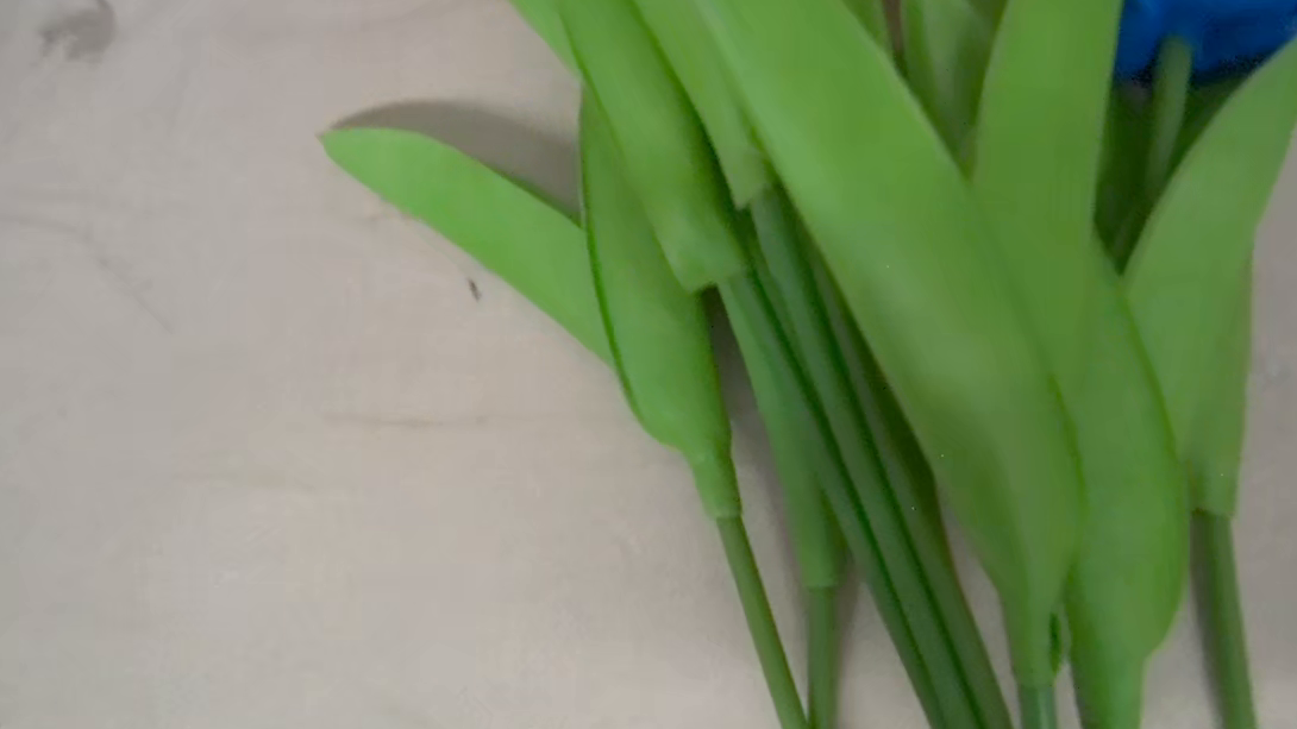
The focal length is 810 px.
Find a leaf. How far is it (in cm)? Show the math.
Position in the image: (494, 219)
Edges: (464, 251), (515, 181)
Size in the image = sqrt((515 - 464)^2 + (251 - 181)^2) = 87 px
Real size ≈ 1.8 cm
Depth = focal length * real size / size in the image = 810 * 1.8 / 87 = 16.8 cm
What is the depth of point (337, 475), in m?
0.174
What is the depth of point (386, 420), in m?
0.174
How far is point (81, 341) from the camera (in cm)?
19.1
